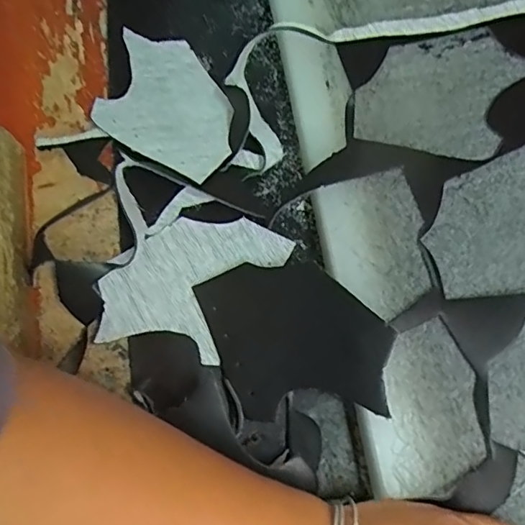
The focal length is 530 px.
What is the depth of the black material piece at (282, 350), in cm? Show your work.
Edges: (211, 334), (394, 334)
Real span ≈ 11.8 cm
Span in pixels = 394 - 211 = 183 px
Depth = focal length * real span / span in pixels = 530 * 11.8 / 183 = 34.2 cm
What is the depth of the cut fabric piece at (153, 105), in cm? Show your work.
Edges: (97, 98), (222, 162)
Real span ≈ 10.8 cm
Span in pixels = sqrt((222 - 97)^2 + (162 - 98)^2) = 140 px
Depth = focal length * real span / span in pixels = 530 * 10.8 / 140 = 40.9 cm
